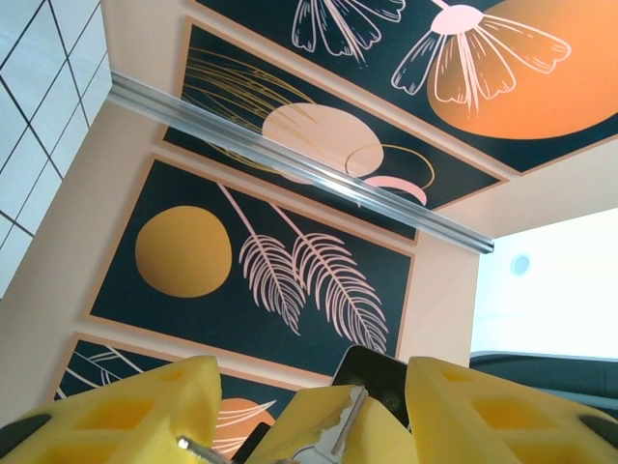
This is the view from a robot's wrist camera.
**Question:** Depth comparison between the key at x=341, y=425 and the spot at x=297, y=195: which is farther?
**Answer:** The spot at x=297, y=195.

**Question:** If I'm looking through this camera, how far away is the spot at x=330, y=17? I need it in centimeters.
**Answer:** 49.0 centimeters.

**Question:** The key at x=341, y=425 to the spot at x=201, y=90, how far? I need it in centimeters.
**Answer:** 71.4 centimeters.

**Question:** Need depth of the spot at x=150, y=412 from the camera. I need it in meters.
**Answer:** 0.067 meters.

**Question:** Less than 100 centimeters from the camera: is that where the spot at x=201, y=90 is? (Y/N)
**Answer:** Y.

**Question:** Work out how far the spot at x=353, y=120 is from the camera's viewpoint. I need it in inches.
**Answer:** 26.7 inches.

